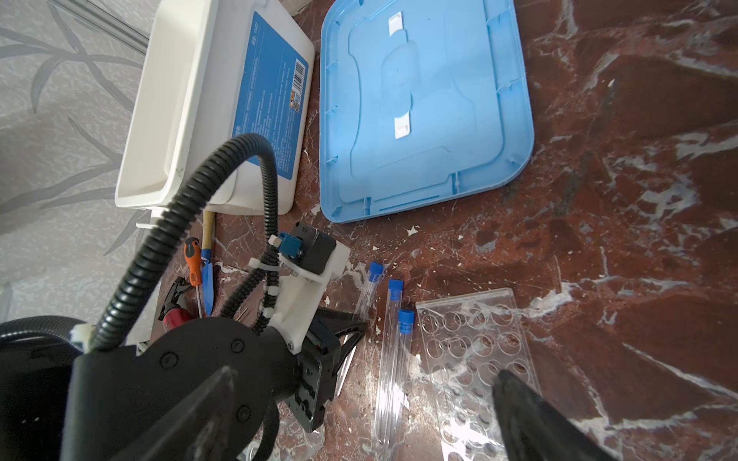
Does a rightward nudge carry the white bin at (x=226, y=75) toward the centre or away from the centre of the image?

toward the centre

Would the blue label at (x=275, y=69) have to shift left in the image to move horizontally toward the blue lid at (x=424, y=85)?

no

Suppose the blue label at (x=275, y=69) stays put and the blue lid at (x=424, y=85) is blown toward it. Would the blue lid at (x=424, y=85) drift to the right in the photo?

no

